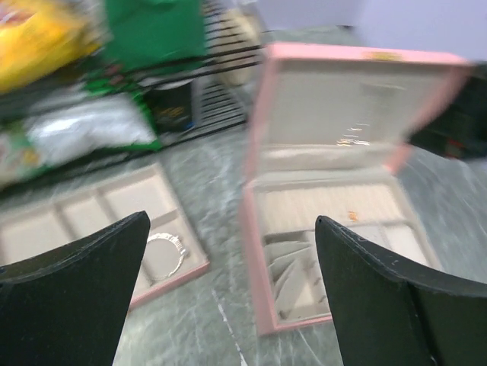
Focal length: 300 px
Suppose the planner mirrors the frame horizontally. Which side, right or left, holds the box lid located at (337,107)?
left

Which of left or right would make the claim 'the box lid isn't on the gripper's ___' a lie, judging by the camera view?
right

Suppose the image is cut in two down the middle and only the right piece is saved. Is the green bag located at (153,30) in the saved piece?
no

